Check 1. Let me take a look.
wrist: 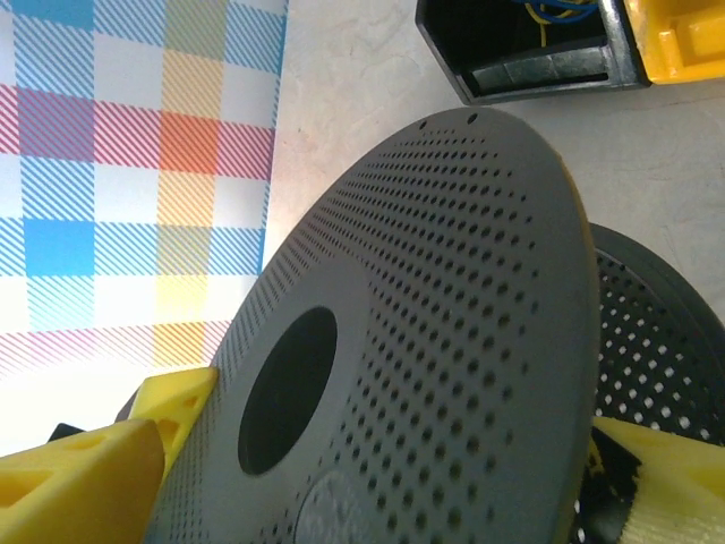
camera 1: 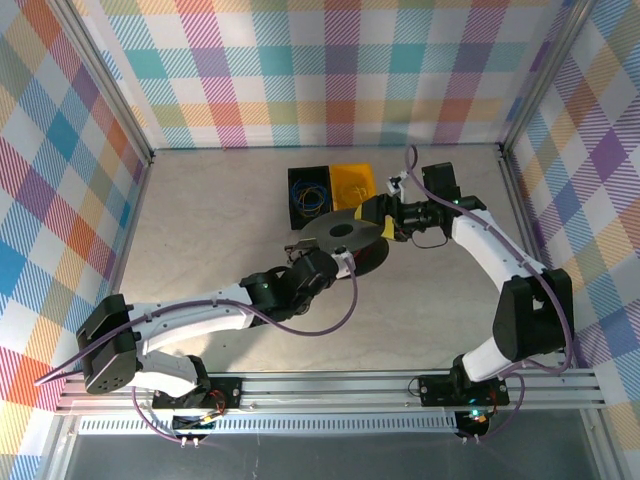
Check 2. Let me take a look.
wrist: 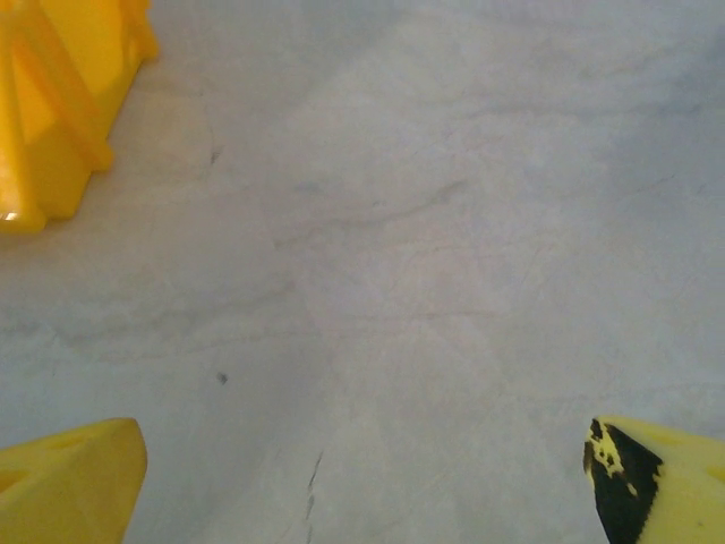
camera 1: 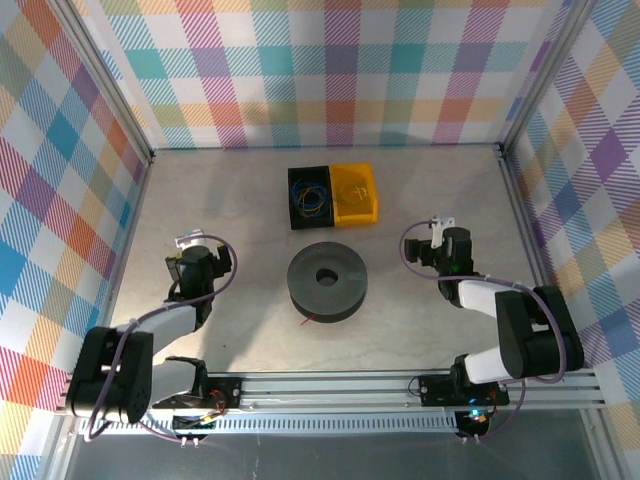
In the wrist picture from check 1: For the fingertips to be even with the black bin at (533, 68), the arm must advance 20 cm.
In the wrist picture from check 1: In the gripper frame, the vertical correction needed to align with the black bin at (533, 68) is 7 cm up.
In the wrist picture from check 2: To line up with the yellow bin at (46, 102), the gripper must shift left.
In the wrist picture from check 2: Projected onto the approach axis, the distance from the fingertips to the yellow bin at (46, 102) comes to 12 cm.
